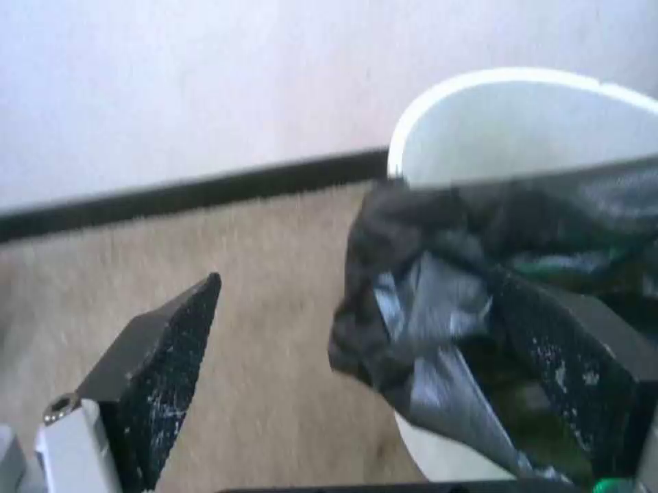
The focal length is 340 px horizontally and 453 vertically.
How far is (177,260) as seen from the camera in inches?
22.24

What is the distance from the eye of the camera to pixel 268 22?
46.3 cm

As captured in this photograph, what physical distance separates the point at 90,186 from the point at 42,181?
74 millimetres

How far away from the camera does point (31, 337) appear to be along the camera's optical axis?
496 mm

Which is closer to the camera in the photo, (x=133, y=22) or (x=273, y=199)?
(x=133, y=22)

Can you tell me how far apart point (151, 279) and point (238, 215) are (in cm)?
16.6

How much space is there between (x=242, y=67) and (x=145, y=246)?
0.290 metres

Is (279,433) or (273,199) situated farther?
(273,199)

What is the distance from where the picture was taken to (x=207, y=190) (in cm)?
62.4

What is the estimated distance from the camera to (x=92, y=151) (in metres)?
0.547

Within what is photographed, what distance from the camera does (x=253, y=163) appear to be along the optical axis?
2.026 ft

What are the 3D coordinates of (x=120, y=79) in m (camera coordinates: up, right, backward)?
(0.185, -0.299, -0.481)

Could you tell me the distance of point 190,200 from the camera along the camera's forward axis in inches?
24.60

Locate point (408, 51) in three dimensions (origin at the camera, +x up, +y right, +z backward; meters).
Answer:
(0.232, 0.125, -0.520)

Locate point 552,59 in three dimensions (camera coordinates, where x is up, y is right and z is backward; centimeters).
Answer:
(23.9, 37.9, -55.9)

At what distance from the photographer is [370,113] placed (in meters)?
0.578

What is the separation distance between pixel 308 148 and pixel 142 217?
0.321m

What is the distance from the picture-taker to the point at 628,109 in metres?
0.244

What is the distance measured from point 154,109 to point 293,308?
315 mm

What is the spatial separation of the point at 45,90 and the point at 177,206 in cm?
22.3
